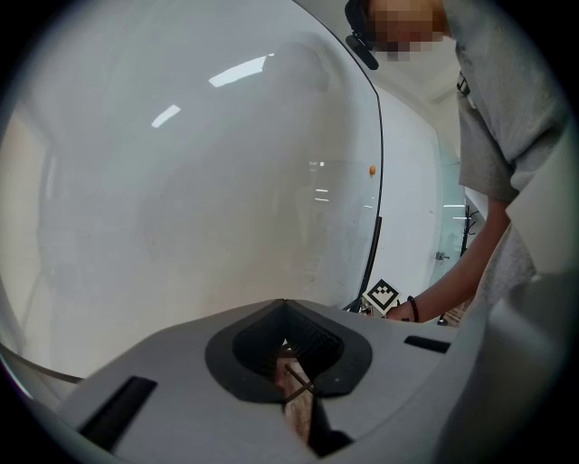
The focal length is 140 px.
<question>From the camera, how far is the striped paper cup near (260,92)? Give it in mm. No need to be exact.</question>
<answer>No striped paper cup visible</answer>
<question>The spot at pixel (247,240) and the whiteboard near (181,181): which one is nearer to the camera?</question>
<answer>whiteboard near (181,181)</answer>
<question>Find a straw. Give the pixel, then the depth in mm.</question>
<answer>Not visible</answer>
